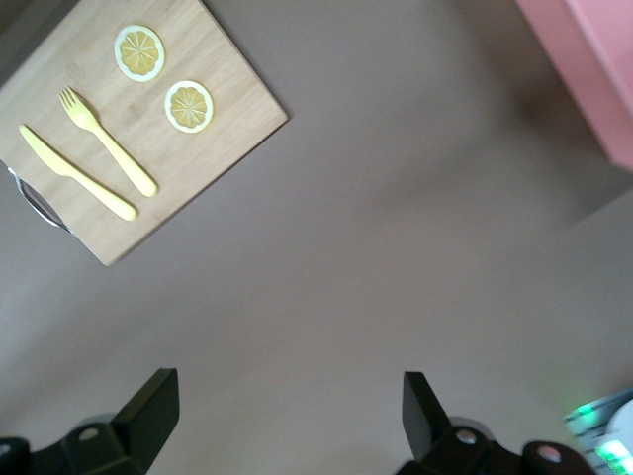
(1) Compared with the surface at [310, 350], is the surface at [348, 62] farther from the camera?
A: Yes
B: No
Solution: B
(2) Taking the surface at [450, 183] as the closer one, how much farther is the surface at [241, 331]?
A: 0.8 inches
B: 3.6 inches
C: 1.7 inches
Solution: B
